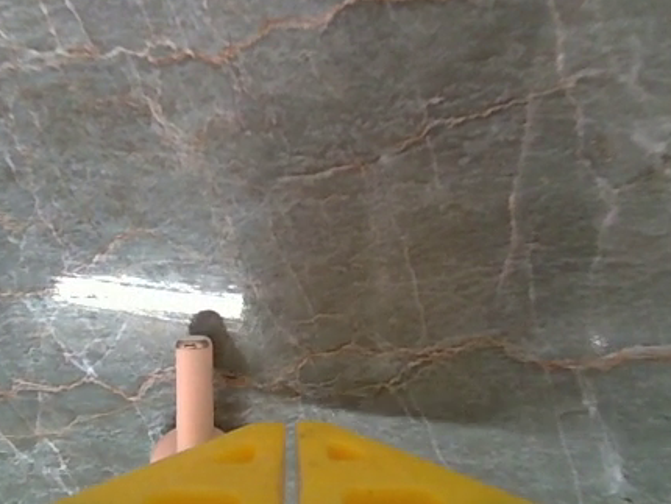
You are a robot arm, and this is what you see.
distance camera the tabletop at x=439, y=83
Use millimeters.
78 mm.
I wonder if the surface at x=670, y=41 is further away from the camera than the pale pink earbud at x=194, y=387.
No.
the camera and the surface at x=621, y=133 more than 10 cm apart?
No.
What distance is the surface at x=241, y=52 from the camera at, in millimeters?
79 mm.
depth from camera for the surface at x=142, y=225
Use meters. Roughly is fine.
0.09 m.
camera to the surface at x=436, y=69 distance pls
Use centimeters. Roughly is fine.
8 cm.
